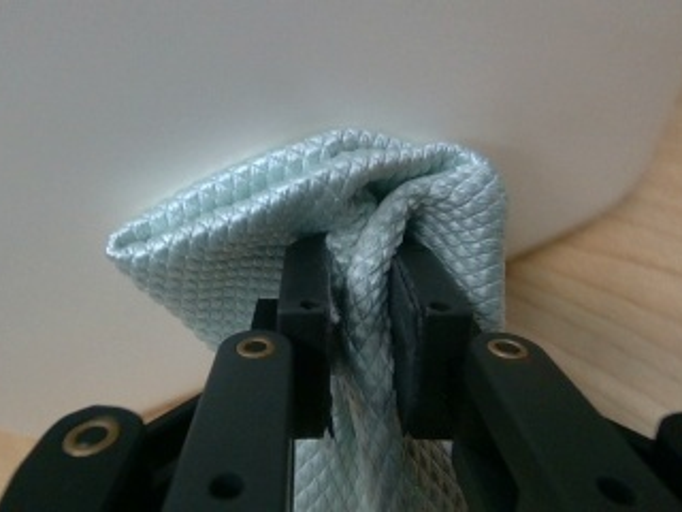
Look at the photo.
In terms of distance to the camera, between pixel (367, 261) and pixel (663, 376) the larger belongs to pixel (663, 376).
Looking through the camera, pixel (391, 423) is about 8.5 centimeters away.
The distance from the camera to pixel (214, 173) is 8.9 centimeters.
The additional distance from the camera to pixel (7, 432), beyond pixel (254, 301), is 7.2 centimeters.
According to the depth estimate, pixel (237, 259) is 9.2 centimeters from the camera.
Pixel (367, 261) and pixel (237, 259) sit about 2.6 centimeters from each other.
